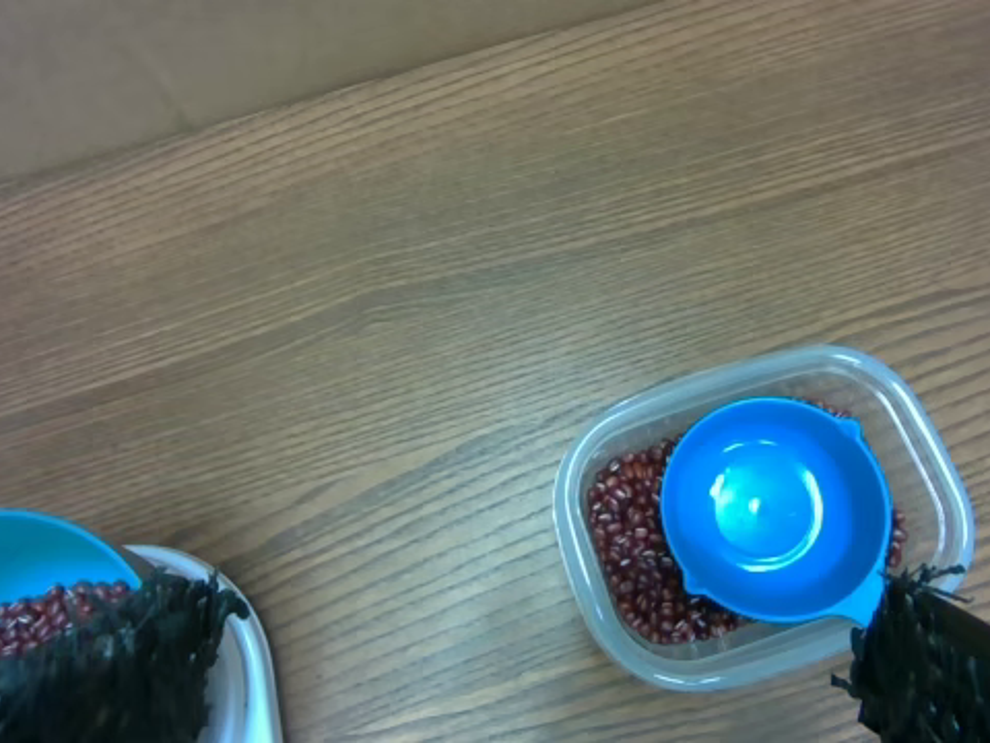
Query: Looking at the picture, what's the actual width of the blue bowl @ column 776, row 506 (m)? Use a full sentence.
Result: The real-world width of the blue bowl @ column 776, row 506 is close to 0.087 m.
